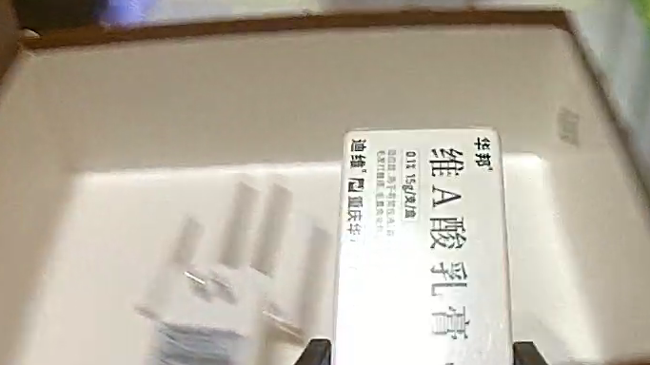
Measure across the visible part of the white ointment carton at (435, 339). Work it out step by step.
Physical size ≈ 3.7 cm
Edge pixels: (334, 339), (511, 339)
Size in the image = 511 - 334 = 177 px
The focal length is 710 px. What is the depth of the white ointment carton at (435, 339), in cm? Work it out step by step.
Distance from the camera = focal length × physical size / size in the image = 710 × 3.7 / 177 = 14.8 cm
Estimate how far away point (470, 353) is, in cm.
14.2
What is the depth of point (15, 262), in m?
0.370
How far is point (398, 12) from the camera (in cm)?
40.8
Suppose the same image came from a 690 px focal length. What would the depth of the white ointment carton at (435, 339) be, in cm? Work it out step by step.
Distance from the camera = focal length × physical size / size in the image = 690 × 3.7 / 177 = 14.4 cm
